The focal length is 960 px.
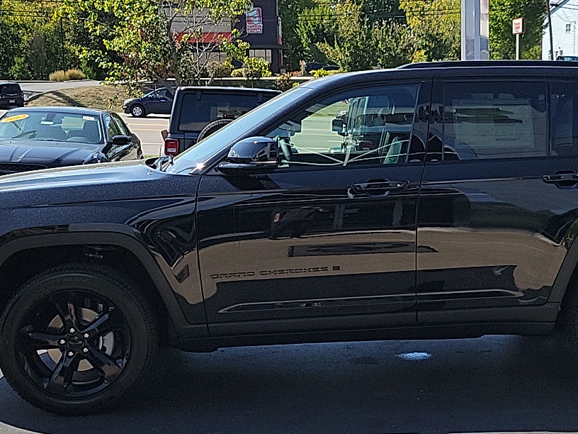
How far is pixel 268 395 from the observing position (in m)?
5.85

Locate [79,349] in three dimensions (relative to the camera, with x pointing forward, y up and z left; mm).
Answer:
(5488, -729, 1133)

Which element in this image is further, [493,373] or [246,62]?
[246,62]

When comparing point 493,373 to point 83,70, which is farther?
point 83,70

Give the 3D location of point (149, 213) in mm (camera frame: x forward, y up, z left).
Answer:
(5388, 18, 749)

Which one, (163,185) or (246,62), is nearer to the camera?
(163,185)

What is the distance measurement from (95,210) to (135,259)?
353 mm

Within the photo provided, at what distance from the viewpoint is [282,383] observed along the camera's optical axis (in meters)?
6.08

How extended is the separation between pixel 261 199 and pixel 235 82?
42607 mm

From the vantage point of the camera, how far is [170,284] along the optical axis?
5.40 m

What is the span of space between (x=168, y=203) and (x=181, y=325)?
677 mm

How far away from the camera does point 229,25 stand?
45482mm

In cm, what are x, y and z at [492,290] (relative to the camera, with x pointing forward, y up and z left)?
(545, -42, -117)

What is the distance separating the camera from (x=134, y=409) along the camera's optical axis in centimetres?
567

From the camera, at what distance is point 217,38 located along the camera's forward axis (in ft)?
145

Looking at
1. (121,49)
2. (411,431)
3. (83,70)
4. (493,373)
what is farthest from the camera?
(83,70)

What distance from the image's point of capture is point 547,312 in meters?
5.48

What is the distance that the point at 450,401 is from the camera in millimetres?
5594

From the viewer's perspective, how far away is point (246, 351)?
272 inches

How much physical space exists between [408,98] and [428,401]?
70.2 inches

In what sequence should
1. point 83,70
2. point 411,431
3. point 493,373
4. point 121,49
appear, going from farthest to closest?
point 83,70 > point 121,49 > point 493,373 > point 411,431

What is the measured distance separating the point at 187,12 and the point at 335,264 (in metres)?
38.2

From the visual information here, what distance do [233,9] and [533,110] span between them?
37577 mm
